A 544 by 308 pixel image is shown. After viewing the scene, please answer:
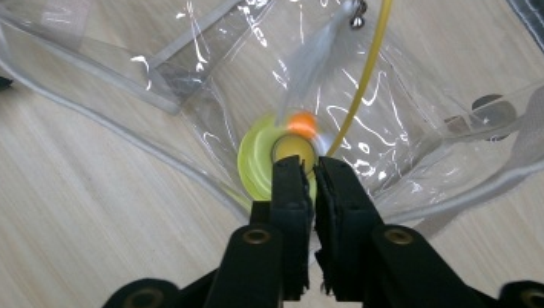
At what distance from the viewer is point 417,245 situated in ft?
0.218

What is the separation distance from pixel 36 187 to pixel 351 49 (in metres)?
0.331

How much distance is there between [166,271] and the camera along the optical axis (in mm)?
315

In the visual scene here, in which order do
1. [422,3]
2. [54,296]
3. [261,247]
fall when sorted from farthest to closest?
[422,3] → [54,296] → [261,247]

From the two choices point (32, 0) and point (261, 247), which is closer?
point (261, 247)

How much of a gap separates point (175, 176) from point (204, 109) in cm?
7.1

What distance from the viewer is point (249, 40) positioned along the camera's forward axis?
1.082 ft

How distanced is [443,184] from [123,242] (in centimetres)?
31.8

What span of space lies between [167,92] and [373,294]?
296 millimetres

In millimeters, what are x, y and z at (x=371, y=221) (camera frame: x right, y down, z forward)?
(23, 16, 77)

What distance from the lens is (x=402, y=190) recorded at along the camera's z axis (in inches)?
12.83

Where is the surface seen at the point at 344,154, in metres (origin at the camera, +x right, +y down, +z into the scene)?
(0.071, 0.000, 0.326)

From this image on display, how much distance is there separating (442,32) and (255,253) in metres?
0.356

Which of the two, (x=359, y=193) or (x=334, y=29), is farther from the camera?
(x=334, y=29)

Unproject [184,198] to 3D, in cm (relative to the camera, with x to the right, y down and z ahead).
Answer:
(-8.3, 4.3, 32.0)

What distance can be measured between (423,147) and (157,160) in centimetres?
26.1

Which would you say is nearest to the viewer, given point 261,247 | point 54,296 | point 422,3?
point 261,247

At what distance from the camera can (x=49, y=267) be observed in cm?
31.2

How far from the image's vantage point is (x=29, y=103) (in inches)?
12.63

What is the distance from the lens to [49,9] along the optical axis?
226mm

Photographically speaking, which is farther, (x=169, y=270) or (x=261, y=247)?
(x=169, y=270)

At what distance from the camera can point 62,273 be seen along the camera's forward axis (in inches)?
12.30

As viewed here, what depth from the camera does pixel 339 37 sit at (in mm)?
332
